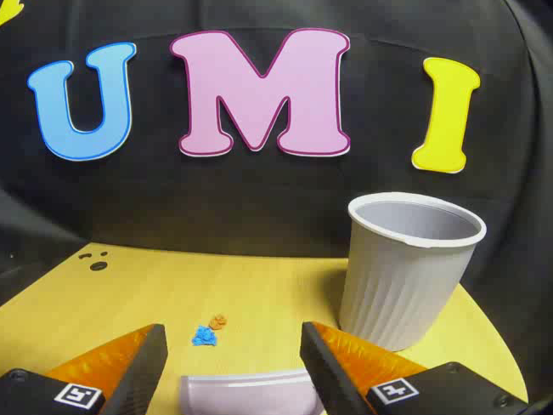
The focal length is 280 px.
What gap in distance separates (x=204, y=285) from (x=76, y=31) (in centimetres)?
79.3

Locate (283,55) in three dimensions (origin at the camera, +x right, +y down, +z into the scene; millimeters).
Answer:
(28, -351, 480)

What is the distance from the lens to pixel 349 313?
0.409m

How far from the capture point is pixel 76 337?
1.140 feet

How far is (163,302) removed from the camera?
1.657ft

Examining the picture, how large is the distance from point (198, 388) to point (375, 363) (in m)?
0.340

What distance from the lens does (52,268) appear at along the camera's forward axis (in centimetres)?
59.4

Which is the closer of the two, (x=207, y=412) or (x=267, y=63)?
(x=207, y=412)

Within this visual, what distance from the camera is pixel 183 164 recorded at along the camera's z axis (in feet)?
1.945

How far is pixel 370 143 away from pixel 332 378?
1.870ft

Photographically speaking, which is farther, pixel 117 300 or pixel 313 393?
pixel 117 300

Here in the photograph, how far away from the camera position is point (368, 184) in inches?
24.36

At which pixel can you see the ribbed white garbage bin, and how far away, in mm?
[406,271], 316 mm

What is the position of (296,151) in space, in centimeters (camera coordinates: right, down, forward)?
(4.7, -13.6, 58.1)

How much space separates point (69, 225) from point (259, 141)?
2.116ft

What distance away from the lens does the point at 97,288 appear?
50.9cm

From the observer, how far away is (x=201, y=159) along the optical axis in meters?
0.587

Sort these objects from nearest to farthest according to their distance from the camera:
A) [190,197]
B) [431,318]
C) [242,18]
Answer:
[431,318] < [242,18] < [190,197]
